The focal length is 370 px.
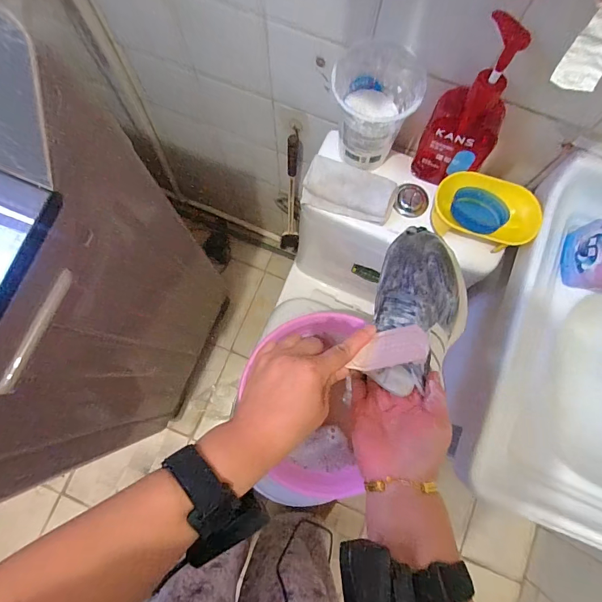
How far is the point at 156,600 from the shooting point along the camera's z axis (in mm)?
456

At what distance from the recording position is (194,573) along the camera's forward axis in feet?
1.749

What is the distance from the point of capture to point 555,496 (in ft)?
1.594

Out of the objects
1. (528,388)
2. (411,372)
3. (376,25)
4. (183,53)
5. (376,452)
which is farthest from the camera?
(183,53)

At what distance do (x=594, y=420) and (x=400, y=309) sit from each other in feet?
1.499

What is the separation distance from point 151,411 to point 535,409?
34.51 inches

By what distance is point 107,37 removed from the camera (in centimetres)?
71.4

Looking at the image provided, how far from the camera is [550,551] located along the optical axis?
1046mm

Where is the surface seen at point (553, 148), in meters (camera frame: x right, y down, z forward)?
(0.373, -0.226, 0.550)

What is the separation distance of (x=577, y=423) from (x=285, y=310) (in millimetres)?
577

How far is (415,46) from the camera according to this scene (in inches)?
18.66

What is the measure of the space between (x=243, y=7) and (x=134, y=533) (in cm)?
65.2

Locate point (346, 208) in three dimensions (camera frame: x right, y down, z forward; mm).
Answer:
(71, -146, 590)

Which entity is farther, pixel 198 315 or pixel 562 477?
pixel 198 315

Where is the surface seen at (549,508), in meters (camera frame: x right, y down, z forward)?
(0.317, 0.265, 0.474)

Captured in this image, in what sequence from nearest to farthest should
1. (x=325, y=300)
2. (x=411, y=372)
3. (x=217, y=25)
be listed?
(x=411, y=372), (x=217, y=25), (x=325, y=300)

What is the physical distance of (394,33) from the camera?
47.5 cm

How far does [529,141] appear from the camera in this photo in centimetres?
56.4

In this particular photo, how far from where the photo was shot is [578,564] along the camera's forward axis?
0.950m

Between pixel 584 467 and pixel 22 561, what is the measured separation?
26.61 inches

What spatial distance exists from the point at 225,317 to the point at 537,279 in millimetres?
994

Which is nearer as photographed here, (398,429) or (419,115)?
(398,429)

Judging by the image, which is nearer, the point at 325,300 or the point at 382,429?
the point at 382,429
